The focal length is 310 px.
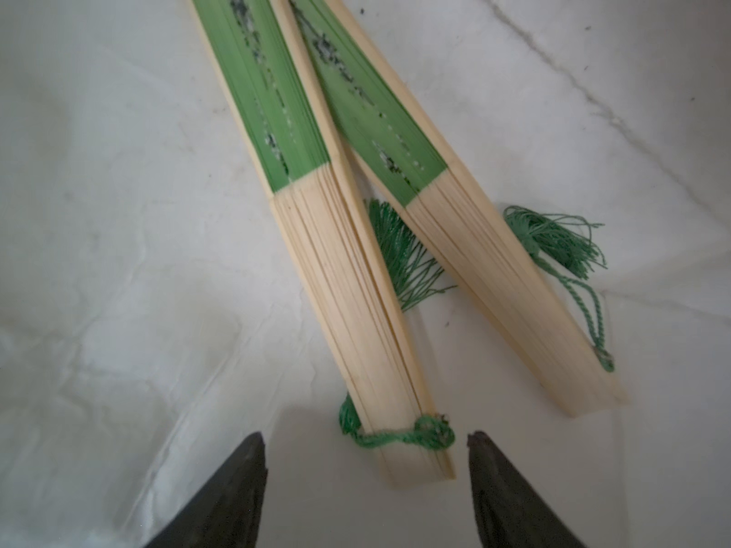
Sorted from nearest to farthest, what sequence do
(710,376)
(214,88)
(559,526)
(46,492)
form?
(559,526), (46,492), (214,88), (710,376)

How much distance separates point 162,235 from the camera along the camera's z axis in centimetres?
10.0

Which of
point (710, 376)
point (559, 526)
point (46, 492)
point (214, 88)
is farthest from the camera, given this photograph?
point (710, 376)

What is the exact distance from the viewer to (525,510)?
0.212 ft

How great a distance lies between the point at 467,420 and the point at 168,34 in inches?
7.16

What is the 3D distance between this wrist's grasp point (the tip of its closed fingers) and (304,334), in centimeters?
4.5

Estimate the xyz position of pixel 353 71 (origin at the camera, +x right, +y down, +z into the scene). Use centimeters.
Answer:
(-0.4, -6.2, 10.1)

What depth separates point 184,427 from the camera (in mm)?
98

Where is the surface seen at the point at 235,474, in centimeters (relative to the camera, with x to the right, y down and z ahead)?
(-3.2, 4.6, 7.5)

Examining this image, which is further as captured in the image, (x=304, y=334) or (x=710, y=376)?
(x=710, y=376)

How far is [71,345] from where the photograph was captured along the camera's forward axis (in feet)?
0.289

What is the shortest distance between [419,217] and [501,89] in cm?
8.7

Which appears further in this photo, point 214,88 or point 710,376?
point 710,376

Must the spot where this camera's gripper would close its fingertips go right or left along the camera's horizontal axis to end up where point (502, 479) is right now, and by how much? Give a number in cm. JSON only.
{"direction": "right", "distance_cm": 3.1}

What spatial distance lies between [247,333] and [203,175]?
53 mm

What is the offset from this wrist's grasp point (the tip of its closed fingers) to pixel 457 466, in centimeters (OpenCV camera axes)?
(3.9, 2.9, 4.0)

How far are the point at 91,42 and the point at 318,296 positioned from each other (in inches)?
3.89

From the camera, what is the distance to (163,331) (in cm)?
9.7

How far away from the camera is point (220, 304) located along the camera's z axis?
4.15 inches

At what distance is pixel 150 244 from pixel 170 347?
0.031m

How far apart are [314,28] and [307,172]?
44mm

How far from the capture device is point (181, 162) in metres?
0.104

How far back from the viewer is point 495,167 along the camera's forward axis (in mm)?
155

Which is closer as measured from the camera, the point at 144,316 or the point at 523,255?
the point at 144,316

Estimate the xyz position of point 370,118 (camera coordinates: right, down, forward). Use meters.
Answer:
(0.002, -0.050, 0.105)

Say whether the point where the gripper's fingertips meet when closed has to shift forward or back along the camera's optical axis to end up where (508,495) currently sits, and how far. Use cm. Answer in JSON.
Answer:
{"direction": "back", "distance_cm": 2.6}

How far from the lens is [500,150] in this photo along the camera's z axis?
15.4 centimetres
